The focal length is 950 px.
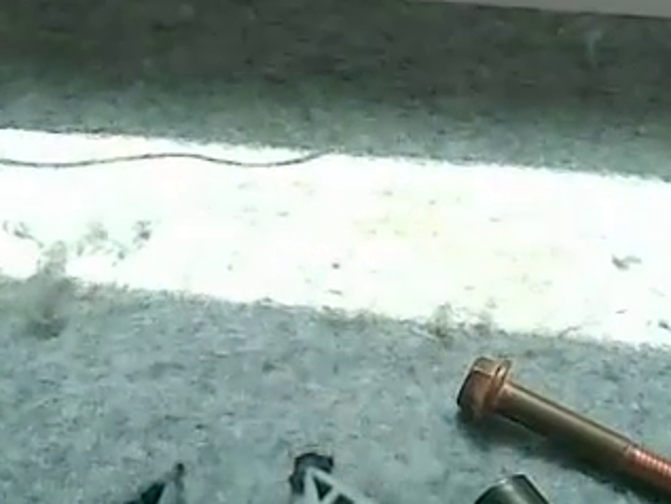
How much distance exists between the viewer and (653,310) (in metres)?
0.32

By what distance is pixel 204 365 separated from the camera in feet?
0.91

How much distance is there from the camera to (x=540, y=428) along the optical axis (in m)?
0.27

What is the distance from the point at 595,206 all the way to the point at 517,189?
0.03 meters

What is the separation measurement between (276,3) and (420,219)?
159mm

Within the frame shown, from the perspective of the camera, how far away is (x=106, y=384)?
0.27 meters

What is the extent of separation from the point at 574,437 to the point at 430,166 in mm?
135

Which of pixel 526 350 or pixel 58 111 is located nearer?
pixel 526 350

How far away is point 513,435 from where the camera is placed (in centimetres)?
27.2

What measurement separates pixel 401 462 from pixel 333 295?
0.07 metres

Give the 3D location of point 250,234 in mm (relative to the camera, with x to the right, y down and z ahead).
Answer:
(-29, -6, 327)

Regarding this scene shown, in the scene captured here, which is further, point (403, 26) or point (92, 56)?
point (403, 26)

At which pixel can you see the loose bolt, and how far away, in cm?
[595,441], 26.3 cm

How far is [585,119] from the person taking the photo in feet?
1.32

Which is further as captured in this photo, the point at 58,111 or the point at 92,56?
the point at 92,56

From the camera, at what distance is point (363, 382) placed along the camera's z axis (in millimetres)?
281

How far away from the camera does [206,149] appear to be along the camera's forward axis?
0.36m

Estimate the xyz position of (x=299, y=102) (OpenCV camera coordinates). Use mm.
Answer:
(-15, -60, 391)
